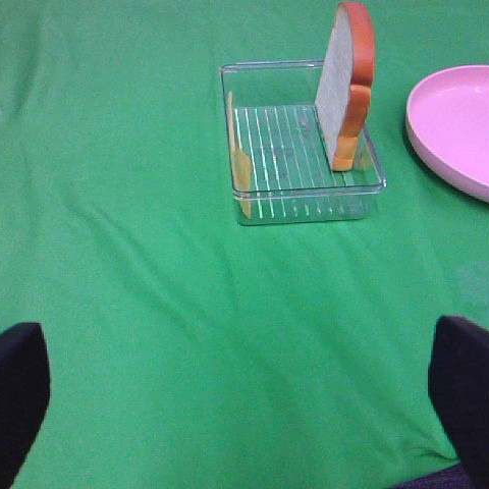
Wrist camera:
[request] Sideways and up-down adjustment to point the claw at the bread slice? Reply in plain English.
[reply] About 99 millimeters right and 17 millimeters up.
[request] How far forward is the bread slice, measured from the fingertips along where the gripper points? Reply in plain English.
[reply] Approx. 359 millimeters.
